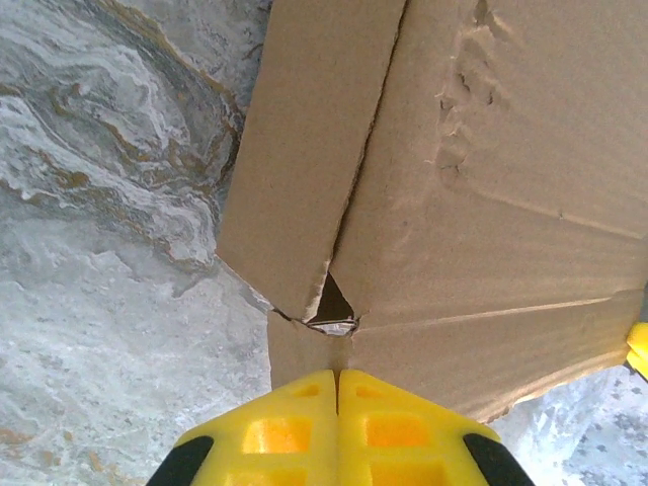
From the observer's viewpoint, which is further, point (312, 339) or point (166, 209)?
point (166, 209)

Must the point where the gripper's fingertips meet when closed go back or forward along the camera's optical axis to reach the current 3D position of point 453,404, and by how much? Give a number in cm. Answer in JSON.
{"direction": "forward", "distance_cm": 5.1}

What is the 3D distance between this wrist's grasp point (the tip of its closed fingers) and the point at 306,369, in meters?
0.01

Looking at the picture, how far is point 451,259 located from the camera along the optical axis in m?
0.12

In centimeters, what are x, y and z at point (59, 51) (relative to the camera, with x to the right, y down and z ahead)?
(-7.0, -5.0, 10.2)

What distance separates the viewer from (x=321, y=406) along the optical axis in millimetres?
72

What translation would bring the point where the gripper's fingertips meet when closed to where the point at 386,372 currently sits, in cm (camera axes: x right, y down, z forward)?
(1.5, 0.1, 1.8)

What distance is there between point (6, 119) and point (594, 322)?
0.28 meters

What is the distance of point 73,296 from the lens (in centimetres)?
12.5

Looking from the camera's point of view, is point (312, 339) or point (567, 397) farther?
point (567, 397)

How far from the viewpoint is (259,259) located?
0.370 feet

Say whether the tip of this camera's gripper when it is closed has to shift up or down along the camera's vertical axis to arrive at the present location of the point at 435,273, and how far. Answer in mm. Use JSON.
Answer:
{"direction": "up", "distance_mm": 26}

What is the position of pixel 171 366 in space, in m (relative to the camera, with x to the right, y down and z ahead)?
(-0.061, 0.048, 0.154)

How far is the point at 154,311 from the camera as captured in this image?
5.60 inches

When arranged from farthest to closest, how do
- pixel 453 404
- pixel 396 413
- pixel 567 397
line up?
pixel 567 397 → pixel 453 404 → pixel 396 413

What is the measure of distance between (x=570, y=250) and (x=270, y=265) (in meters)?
0.14

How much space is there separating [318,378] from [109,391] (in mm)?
101

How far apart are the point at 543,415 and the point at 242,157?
491 millimetres

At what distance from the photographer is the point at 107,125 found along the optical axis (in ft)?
0.37

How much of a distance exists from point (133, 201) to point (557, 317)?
186 mm

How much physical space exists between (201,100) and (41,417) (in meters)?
0.12

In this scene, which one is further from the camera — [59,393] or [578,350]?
[578,350]

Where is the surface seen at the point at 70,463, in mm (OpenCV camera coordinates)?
(-95, 81, 145)

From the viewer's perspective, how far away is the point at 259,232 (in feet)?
0.37

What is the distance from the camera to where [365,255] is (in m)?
0.09

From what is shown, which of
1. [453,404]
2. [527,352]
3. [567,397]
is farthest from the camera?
[567,397]

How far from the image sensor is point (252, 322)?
16.9 centimetres
